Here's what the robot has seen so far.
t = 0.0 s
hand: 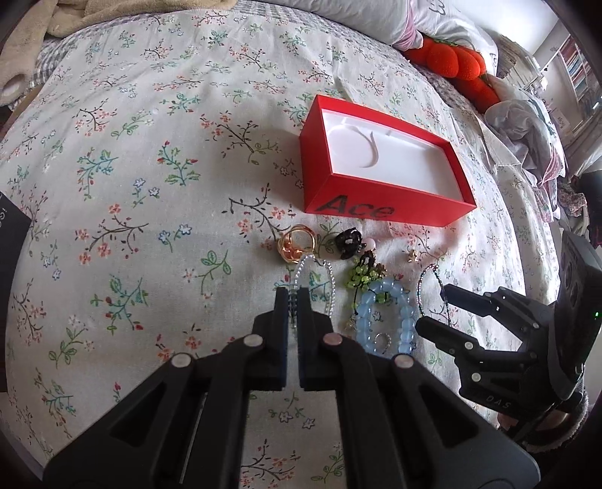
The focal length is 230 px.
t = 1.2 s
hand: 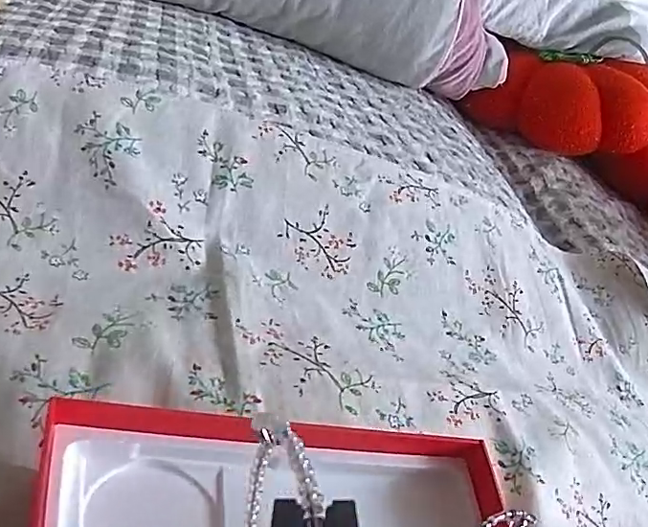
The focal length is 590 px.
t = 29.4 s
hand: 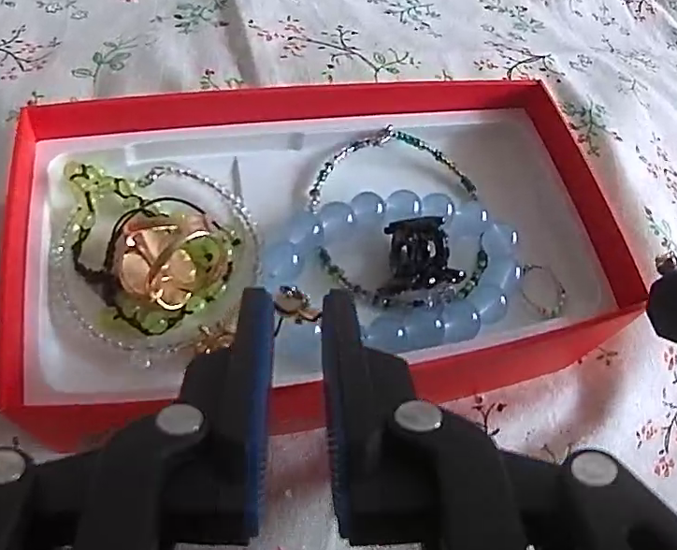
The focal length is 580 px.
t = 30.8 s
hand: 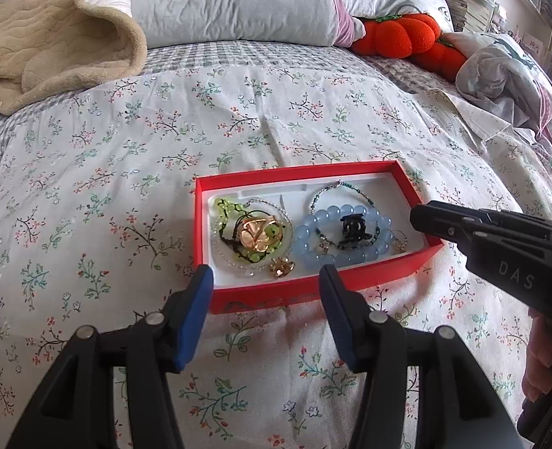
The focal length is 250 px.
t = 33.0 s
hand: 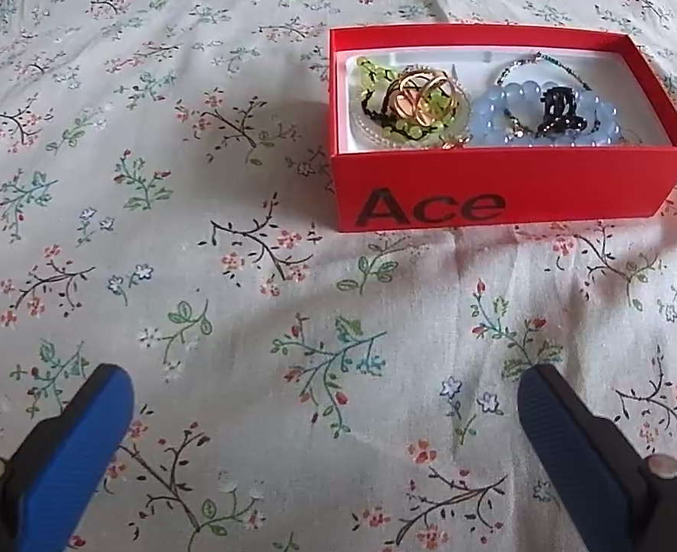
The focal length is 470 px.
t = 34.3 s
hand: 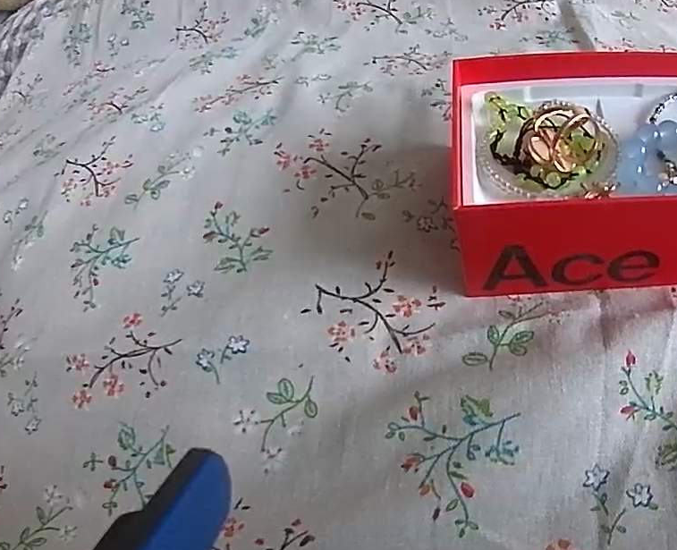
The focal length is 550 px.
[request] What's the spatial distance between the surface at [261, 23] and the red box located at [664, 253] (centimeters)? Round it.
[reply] 37 cm
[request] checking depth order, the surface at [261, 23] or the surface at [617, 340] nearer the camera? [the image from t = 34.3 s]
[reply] The surface at [617, 340]
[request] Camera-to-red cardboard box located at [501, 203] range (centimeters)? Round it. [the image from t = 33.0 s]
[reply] 21 cm
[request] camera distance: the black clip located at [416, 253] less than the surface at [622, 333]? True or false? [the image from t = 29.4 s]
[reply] True
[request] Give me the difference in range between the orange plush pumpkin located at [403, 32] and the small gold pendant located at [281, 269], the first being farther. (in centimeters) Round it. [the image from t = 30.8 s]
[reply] 33 cm
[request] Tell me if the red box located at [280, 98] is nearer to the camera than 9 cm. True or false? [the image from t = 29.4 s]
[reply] False
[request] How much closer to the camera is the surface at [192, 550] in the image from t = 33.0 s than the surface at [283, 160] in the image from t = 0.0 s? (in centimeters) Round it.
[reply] 5 cm
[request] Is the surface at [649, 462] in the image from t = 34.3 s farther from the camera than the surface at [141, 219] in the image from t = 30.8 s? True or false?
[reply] False
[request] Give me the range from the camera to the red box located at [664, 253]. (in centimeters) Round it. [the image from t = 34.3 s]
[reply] 18 cm
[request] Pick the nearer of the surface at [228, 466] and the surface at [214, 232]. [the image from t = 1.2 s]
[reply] The surface at [228, 466]
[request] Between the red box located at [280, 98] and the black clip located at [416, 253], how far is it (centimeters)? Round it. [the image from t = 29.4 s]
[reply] 6 cm
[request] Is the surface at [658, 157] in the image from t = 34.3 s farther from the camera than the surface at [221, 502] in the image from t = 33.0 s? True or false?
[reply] True
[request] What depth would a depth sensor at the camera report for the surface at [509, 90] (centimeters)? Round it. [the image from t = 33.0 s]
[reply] 21 cm
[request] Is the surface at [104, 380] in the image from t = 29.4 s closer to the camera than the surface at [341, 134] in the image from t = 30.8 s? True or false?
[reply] True
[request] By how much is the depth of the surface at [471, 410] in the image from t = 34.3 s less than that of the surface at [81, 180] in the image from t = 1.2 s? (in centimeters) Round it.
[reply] 16 cm
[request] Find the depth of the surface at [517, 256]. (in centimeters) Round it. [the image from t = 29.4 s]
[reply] 18 cm
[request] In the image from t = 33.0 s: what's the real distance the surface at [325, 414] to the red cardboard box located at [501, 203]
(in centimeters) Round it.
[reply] 12 cm
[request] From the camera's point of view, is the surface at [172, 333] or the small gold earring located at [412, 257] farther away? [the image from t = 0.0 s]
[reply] The small gold earring located at [412, 257]
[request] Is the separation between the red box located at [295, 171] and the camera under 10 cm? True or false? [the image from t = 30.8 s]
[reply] False
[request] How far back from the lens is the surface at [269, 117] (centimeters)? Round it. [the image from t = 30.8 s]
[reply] 34 cm
